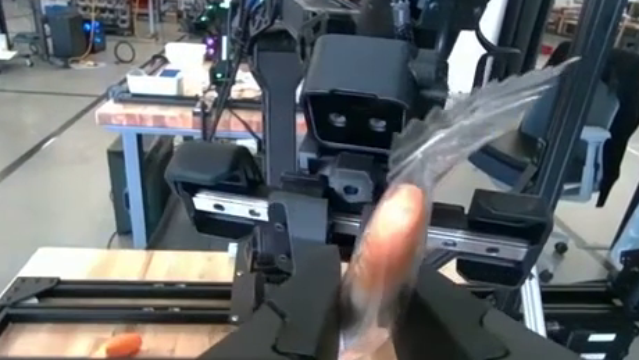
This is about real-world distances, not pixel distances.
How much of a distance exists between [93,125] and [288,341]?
4368 mm

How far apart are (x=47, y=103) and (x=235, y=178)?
488.5 centimetres

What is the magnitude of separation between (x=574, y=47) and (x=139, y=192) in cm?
159.6

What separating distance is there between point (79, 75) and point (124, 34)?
881mm

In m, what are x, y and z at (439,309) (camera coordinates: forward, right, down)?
(0.074, 0.020, 0.021)

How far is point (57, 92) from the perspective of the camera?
15.299 feet

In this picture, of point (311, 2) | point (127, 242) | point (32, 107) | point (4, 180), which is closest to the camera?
point (311, 2)

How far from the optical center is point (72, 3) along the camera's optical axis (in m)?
5.29

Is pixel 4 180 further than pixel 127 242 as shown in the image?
Yes

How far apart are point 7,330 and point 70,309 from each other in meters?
0.08

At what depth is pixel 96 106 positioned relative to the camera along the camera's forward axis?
14.107 ft

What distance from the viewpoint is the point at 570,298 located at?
2.430 ft

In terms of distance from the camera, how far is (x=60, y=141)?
3515mm

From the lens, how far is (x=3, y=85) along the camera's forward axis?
4.64m

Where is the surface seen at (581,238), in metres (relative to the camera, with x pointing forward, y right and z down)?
(2.794, 1.651, 0.369)

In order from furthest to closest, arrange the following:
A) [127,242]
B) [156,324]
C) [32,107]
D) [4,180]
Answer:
[32,107]
[4,180]
[127,242]
[156,324]

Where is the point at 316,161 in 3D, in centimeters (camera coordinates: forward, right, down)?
(22.8, -0.2, -0.9)

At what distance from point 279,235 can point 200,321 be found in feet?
1.56

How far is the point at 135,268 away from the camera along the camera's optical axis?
0.74m

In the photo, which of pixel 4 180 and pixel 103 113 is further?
pixel 4 180

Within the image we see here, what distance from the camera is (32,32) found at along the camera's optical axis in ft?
17.14

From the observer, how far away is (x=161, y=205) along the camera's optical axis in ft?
7.16
